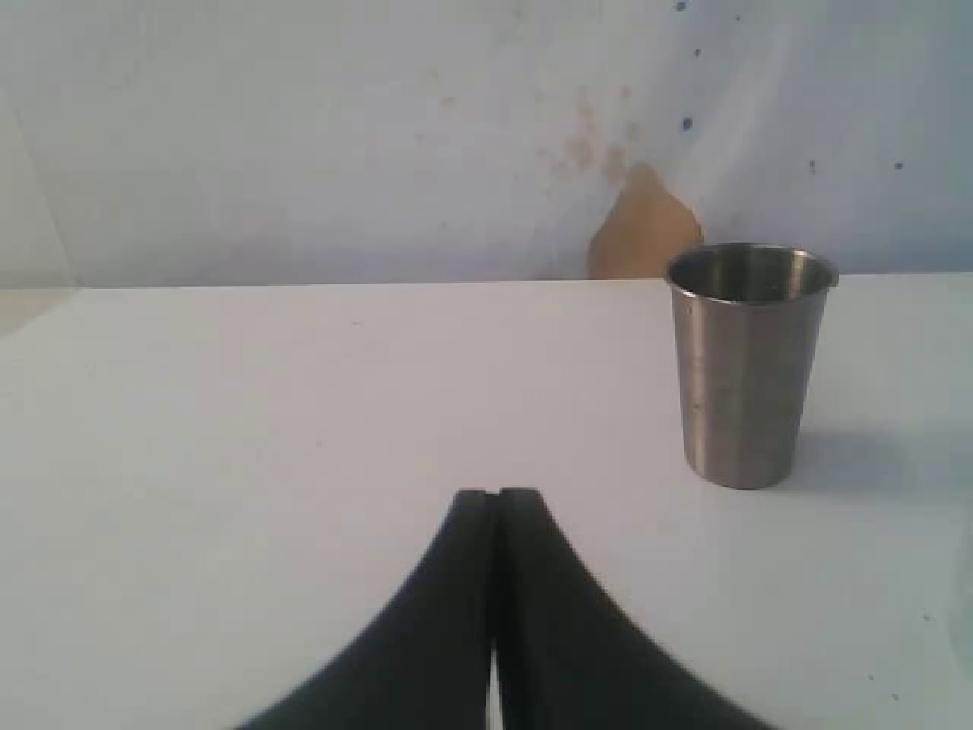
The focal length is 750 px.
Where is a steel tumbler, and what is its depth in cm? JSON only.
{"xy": [748, 362], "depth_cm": 38.7}
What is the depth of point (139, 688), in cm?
33.5
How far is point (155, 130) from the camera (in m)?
0.745
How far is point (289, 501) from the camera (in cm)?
44.8
